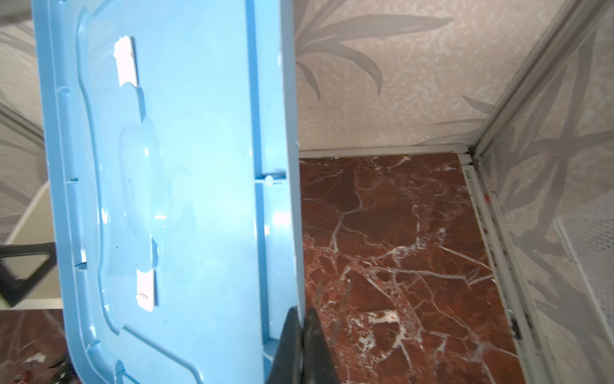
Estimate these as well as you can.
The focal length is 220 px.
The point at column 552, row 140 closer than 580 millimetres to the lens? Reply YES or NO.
YES

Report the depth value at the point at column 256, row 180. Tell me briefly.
94 millimetres from the camera.

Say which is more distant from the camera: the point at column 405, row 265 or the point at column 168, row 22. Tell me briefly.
Probably the point at column 405, row 265.

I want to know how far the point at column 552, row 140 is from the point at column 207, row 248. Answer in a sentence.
My estimate is 531 millimetres.

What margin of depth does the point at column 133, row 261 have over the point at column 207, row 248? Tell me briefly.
by 36 millimetres

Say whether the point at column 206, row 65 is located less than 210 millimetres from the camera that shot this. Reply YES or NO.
YES

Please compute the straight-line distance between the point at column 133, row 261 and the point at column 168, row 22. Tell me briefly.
Close to 151 millimetres.

